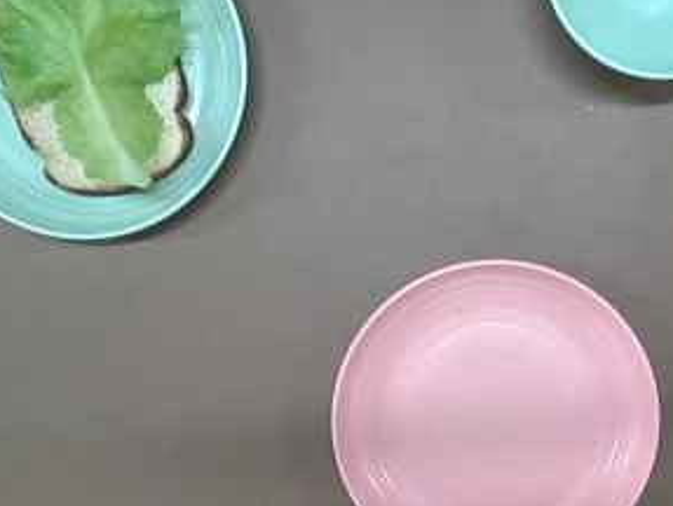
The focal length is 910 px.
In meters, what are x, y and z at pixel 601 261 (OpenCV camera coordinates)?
(0.164, 0.005, 0.548)

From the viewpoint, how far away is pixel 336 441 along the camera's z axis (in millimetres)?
548

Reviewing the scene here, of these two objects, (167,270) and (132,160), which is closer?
(132,160)

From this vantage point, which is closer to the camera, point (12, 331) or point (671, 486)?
point (671, 486)

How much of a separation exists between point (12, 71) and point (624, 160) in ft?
1.22

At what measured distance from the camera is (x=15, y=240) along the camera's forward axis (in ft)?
1.97

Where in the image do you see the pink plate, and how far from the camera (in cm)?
(495, 420), 55.3 cm

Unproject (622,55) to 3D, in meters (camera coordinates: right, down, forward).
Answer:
(0.168, -0.116, 0.527)

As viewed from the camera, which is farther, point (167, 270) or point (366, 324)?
point (167, 270)

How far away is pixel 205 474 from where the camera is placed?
0.58 metres

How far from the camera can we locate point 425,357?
1.833 ft

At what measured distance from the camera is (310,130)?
1.877 feet

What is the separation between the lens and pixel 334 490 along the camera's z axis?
1.883ft

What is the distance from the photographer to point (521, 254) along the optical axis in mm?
555

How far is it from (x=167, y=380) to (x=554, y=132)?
11.30 inches

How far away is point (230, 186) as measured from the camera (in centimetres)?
58.0

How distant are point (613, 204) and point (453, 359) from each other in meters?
0.14

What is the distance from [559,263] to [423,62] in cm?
14.8
